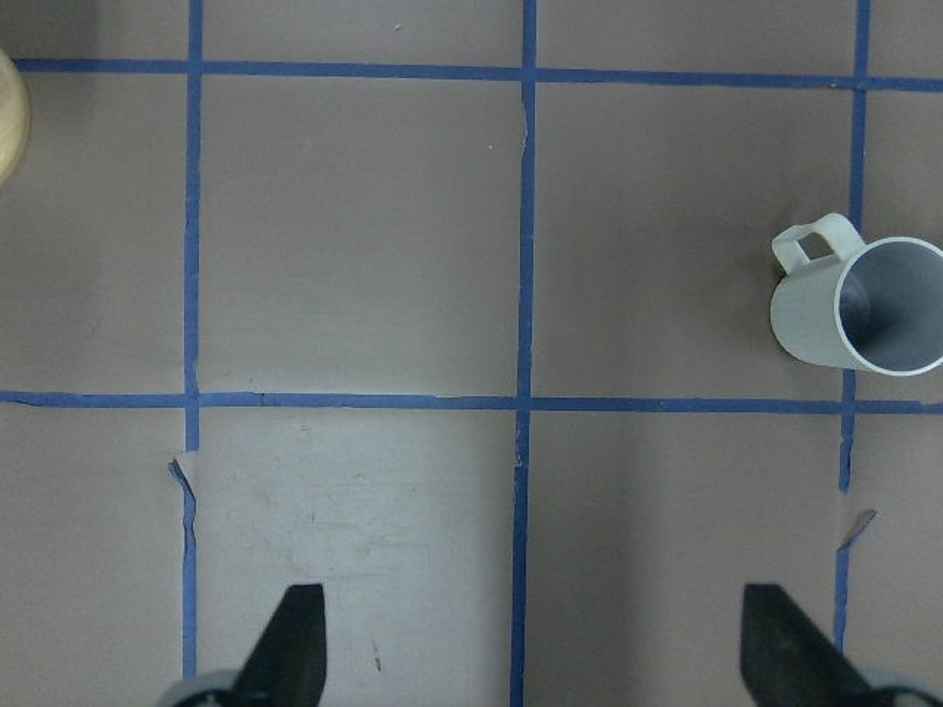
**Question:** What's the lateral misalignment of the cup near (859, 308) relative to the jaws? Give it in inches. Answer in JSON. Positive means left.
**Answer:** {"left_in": -10.5}

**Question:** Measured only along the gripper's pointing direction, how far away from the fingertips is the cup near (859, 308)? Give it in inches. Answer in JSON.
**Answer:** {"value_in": 13.8}

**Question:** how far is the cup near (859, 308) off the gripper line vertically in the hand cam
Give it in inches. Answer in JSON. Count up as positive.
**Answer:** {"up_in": 2.1}

